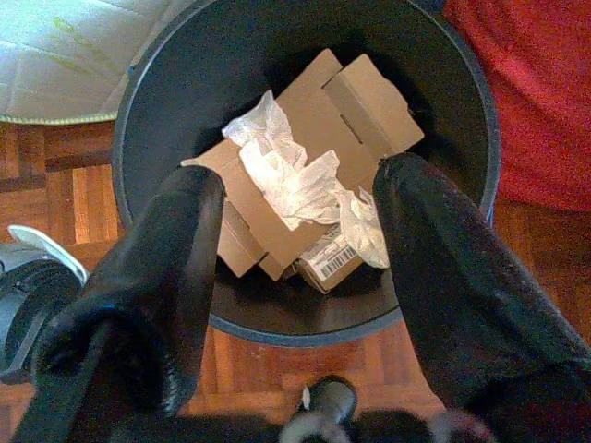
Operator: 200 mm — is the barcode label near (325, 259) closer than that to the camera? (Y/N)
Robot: N
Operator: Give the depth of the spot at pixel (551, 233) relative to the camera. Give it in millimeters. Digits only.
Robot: 508
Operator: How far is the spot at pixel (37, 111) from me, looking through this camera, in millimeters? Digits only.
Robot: 531
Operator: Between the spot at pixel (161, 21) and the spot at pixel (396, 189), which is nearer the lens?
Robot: spot at pixel (396, 189)
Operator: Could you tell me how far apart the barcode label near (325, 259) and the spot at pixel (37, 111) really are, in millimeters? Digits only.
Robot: 478
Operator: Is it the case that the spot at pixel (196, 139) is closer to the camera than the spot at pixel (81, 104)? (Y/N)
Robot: Y
